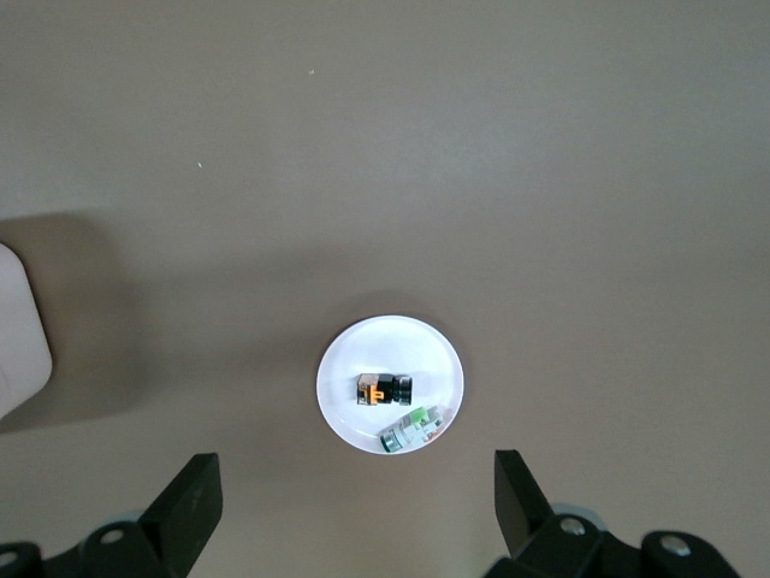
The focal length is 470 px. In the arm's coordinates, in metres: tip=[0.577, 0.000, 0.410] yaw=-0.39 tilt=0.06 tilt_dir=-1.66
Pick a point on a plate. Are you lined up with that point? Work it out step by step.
Plate: at (349, 416)
Spot straight below the gripper: (369, 279)
Offset right in the image ≈ -0.029 m
Offset up in the image ≈ -0.175 m
Image right, in the arm's axes = (cos(yaw), sin(yaw)) = (cos(-0.39), sin(-0.39)) = (0.925, -0.380)
Image up, in the arm's axes = (-sin(yaw), cos(yaw)) = (0.380, 0.925)
Move = offset right * image right + offset up * image up = -0.029 * (0.925, -0.380) + (-0.175) * (0.380, 0.925) = (-0.093, -0.151) m
New position = tip + move = (0.577, 0.000) + (-0.093, -0.151) = (0.484, -0.151) m
Distance to move = sqrt((-0.093)^2 + (-0.151)^2) = 0.177 m
Lined up (within 0.02 m)? 0.177 >= 0.02, so no
